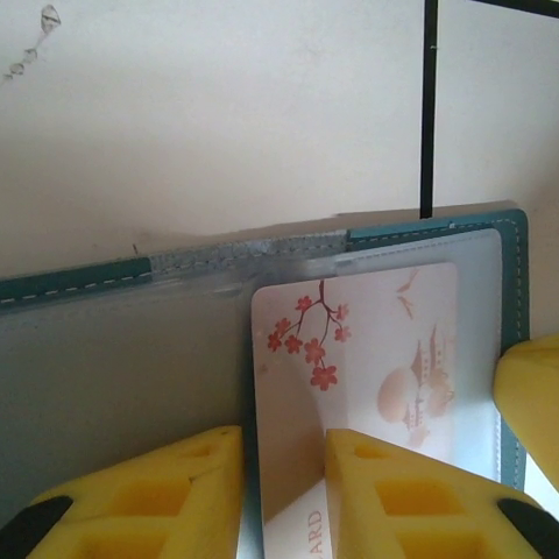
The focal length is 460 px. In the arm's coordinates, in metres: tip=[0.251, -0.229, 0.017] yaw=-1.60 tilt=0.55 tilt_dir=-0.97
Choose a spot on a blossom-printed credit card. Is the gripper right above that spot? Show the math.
Blossom-printed credit card: at (355, 349)
Going straight down, the gripper lands at: (276, 441)
Offset right in the picture ≈ 0.021 m
Offset up in the picture ≈ 0.017 m
Picture right, in the arm's axes = (cos(yaw), sin(yaw)) = (cos(-1.60), sin(-1.60)) = (-0.029, -1.000)
Picture up, in the arm's axes = (-sin(yaw), cos(yaw)) = (1.000, -0.029)
Move = offset right × picture right + offset up × picture up = 0.021 × (-0.029, -1.000) + 0.017 × (1.000, -0.029) = (0.016, -0.021) m
New position = tip + move = (0.251, -0.229) + (0.016, -0.021) = (0.267, -0.250) m
Distance to move = √(0.016² + (-0.021)²) = 0.026 m
Lined up (within 0.02 m)? 0.026 ≥ 0.02, so no
